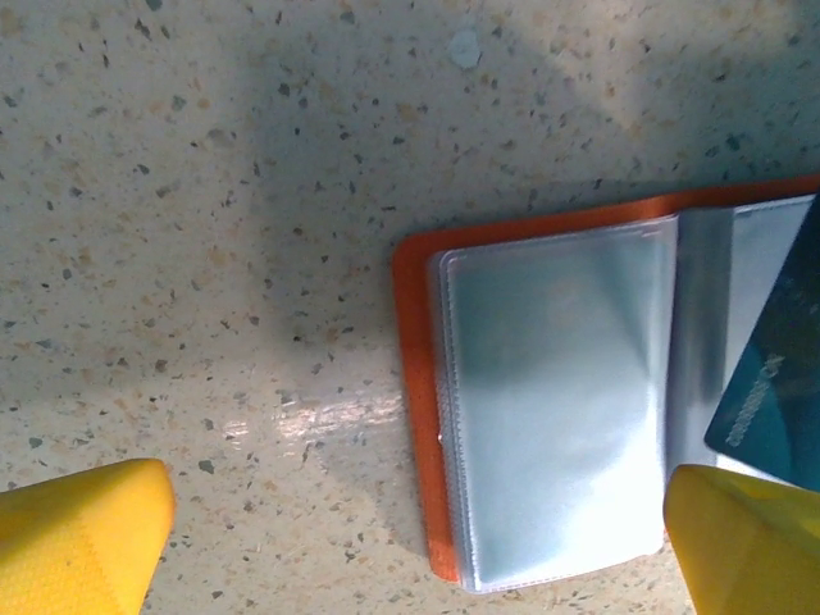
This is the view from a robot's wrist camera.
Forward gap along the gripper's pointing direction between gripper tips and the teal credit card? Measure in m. 0.021 m
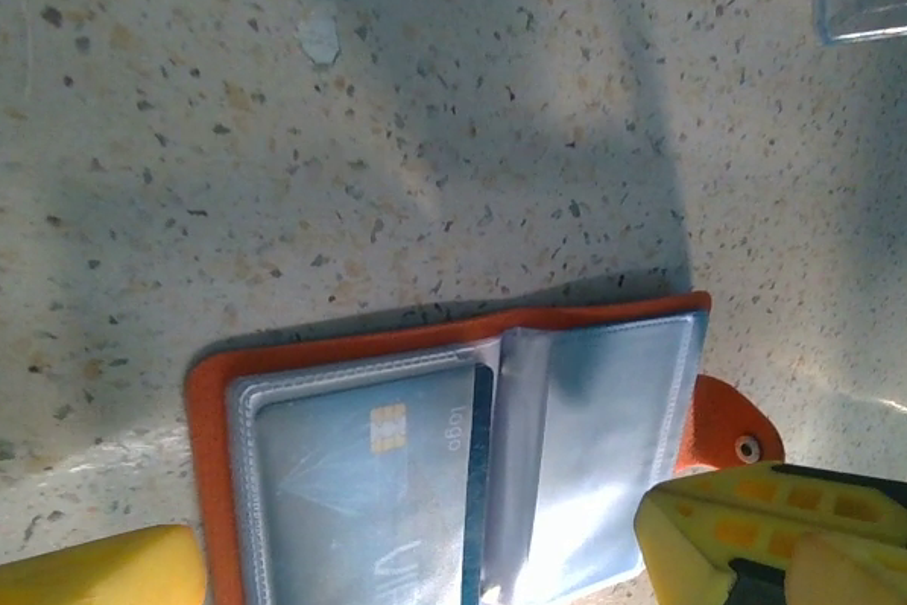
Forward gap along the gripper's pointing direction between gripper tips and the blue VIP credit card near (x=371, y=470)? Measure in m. 0.035 m
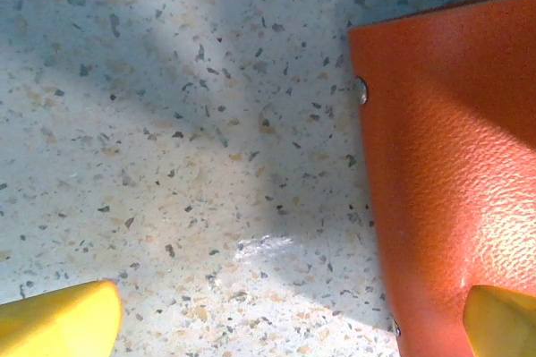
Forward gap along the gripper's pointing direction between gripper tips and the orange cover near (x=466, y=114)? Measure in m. 0.007 m
